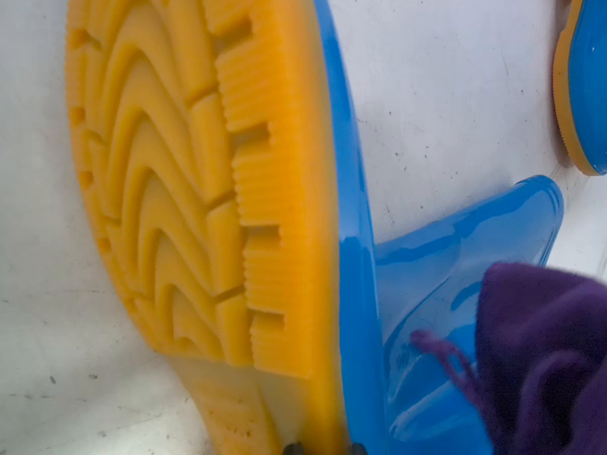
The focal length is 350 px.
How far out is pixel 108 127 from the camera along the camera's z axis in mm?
91

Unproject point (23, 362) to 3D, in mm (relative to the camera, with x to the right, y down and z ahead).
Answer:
(-81, 37, 101)

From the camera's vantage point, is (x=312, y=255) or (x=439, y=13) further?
(x=439, y=13)

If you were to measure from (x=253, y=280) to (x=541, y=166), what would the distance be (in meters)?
0.31

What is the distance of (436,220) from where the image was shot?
211mm

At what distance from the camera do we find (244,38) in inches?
2.61

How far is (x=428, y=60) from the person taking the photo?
21.6 centimetres

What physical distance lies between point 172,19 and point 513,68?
0.936ft

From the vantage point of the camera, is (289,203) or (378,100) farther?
(378,100)

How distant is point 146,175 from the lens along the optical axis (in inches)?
3.35

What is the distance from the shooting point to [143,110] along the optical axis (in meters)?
0.08

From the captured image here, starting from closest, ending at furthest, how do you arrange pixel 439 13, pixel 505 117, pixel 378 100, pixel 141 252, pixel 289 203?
1. pixel 289 203
2. pixel 141 252
3. pixel 378 100
4. pixel 439 13
5. pixel 505 117

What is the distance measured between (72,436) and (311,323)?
0.09 metres

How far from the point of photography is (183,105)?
2.87 inches

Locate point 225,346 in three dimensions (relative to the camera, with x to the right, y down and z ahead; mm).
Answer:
(-19, 27, 83)

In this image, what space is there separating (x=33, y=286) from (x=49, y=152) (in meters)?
0.04

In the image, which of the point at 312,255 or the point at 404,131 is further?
the point at 404,131

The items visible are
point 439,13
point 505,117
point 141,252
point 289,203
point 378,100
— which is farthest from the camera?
point 505,117

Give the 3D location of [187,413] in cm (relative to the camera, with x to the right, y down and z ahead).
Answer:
(-4.2, 6.4, 12.5)

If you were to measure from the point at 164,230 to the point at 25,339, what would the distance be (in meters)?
0.06

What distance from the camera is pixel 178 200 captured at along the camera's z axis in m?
0.08

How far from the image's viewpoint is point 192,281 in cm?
8.5

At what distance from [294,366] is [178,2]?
0.07 meters
